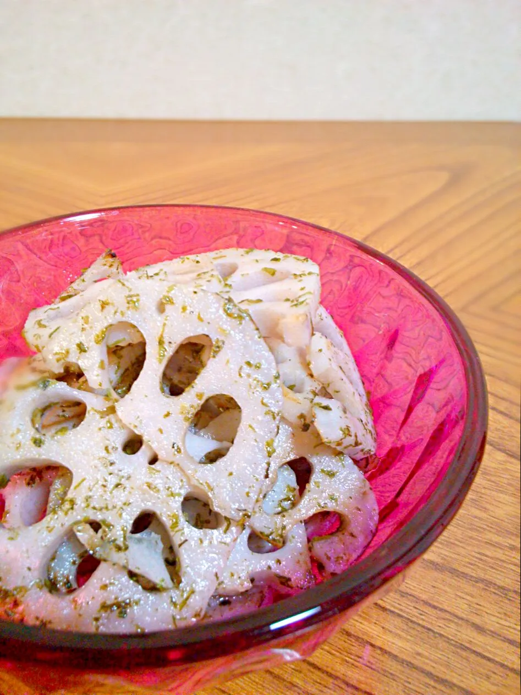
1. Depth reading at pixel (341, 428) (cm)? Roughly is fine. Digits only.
21
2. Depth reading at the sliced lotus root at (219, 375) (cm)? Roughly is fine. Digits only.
21
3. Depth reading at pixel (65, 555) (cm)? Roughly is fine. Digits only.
21
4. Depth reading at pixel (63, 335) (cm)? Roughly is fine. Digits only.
22
